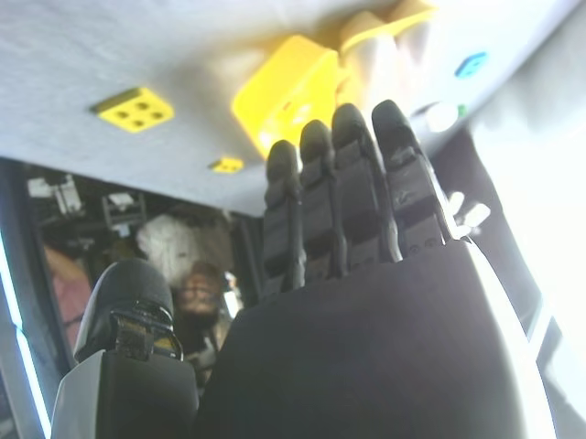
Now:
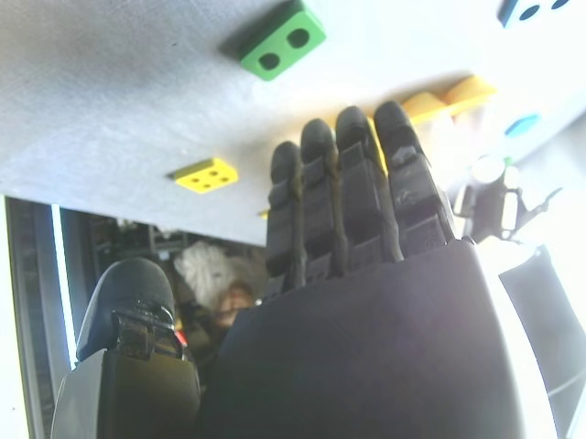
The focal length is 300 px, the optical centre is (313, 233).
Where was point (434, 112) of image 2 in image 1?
[374, 32]
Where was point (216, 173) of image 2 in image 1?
[146, 106]
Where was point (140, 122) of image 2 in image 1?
[41, 31]
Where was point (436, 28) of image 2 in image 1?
out of view
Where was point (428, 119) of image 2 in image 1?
[369, 39]
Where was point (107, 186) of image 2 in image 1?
[21, 121]
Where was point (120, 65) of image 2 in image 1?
out of view
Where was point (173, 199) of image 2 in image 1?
[104, 143]
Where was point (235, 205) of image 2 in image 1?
[179, 153]
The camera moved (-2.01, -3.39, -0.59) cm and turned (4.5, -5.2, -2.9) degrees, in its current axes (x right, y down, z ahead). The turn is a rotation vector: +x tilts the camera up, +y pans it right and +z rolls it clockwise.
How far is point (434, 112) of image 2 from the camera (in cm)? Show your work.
In image 1: (374, 32)
Lens distortion: small
Without the rotation = (374, 32) rotated by (-4.5, 5.2, 2.9) degrees = (409, 64)
Parallax in y = 64 - 112 = -48 px
Pixels from centre = 64 - 233 = -169 px
Depth = (focal length * move down - pixels from centre * move ahead) / parallax = (300 * (-3.39) - (-169) * (-0.59)) / (-48) = (-1017 - 99.71) / (-48) = -1116.71 / (-48) = 23.3 cm
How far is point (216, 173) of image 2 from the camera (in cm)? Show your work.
In image 1: (146, 106)
Lens distortion: small
Without the rotation = (146, 106) rotated by (-4.5, 5.2, 2.9) degrees = (190, 131)
Parallax in y = 131 - 173 = -42 px
Pixels from centre = 131 - 233 = -102 px
Depth = (focal length * move down - pixels from centre * move ahead) / parallax = (300 * (-3.39) - (-102) * (-0.59)) / (-42) = (-1017 - 60.18) / (-42) = -1077.18 / (-42) = 25.6 cm
